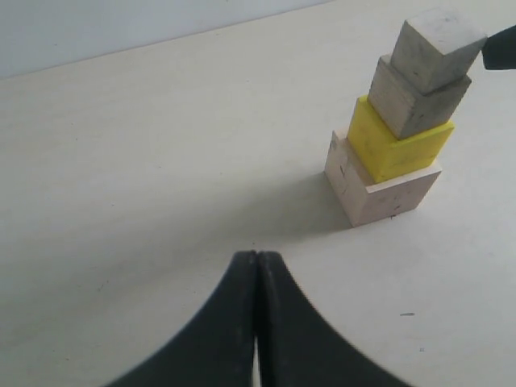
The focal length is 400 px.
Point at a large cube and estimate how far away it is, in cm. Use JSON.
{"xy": [409, 112], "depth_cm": 30.1}
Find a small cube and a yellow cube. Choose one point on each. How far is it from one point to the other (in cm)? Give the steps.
Small cube: at (438, 46), depth ≈ 25.7 cm
Yellow cube: at (389, 157), depth ≈ 34.1 cm
Offset in the image plane ≈ 6.7 cm
Depth offset = 34.1 − 25.7 = 8.4 cm
Total distance = √(offset in the image plane² + depth offset²) = √(6.7² + 8.4²) = 10.7 cm
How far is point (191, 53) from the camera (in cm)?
60.1
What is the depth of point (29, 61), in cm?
57.4
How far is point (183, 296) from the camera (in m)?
0.402
